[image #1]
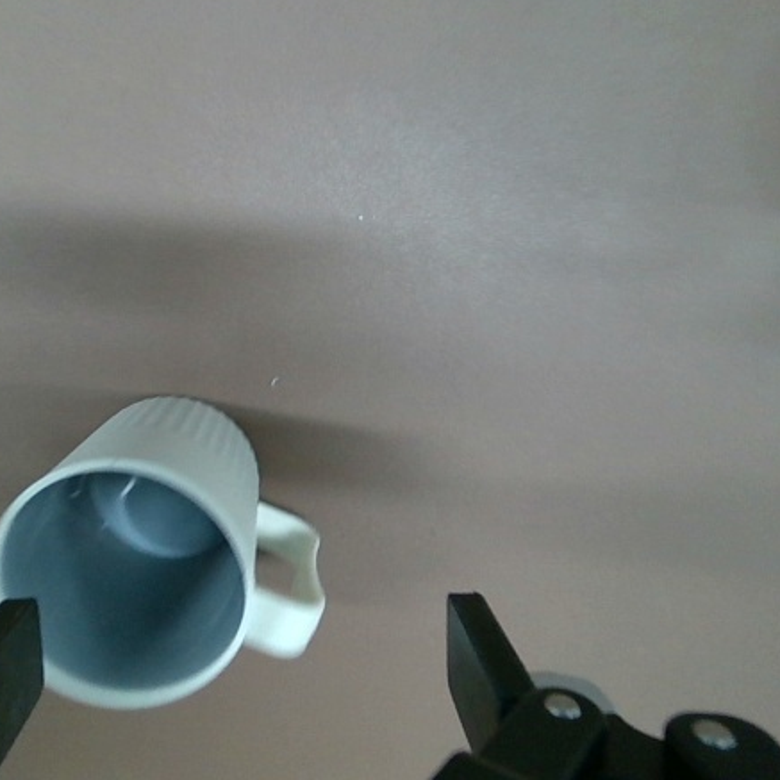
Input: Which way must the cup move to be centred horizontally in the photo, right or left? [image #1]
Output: Right
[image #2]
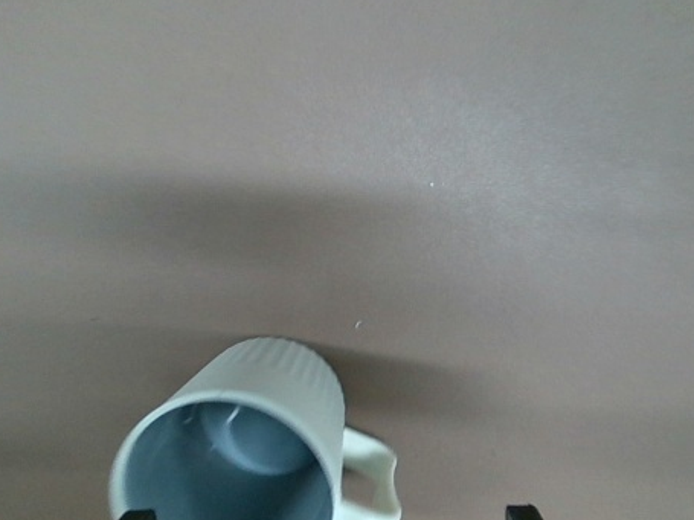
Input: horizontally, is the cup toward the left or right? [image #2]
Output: Left
